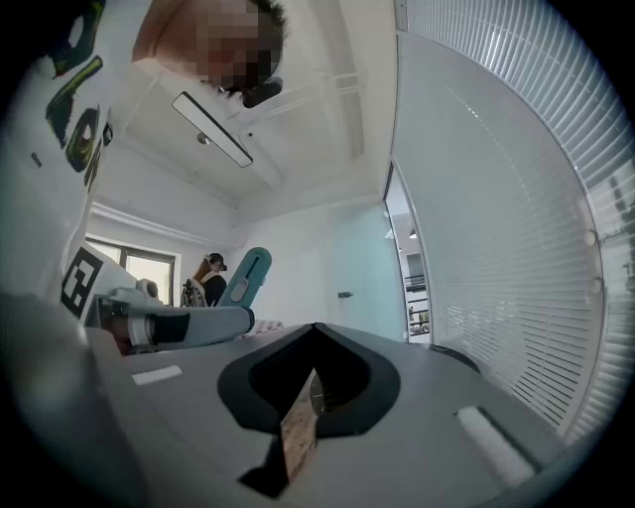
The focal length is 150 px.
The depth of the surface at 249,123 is 1.48 m.
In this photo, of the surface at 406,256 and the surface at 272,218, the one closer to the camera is the surface at 272,218.
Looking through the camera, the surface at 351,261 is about 2.12 m away.
